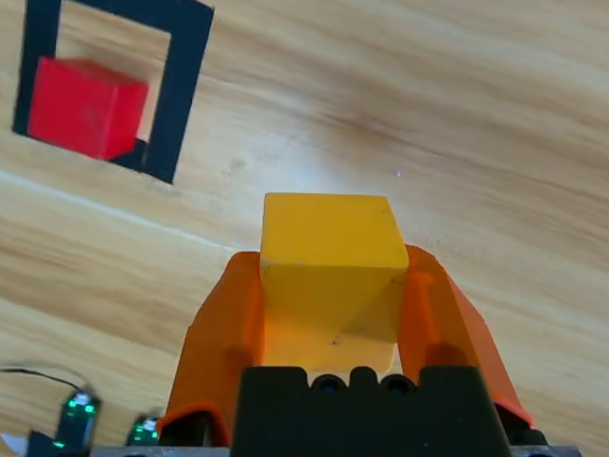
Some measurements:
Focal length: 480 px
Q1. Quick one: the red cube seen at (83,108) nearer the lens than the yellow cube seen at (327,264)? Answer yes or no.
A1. no

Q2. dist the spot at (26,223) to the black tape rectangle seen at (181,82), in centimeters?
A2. Approximately 14.0 centimeters.

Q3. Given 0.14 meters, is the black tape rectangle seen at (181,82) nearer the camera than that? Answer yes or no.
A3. no

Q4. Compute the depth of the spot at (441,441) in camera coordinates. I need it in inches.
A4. Its depth is about 2.7 inches.

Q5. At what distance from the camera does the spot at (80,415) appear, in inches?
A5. Maybe 13.3 inches.

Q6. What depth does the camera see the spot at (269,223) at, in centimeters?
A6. It's roughly 13.2 centimeters from the lens.

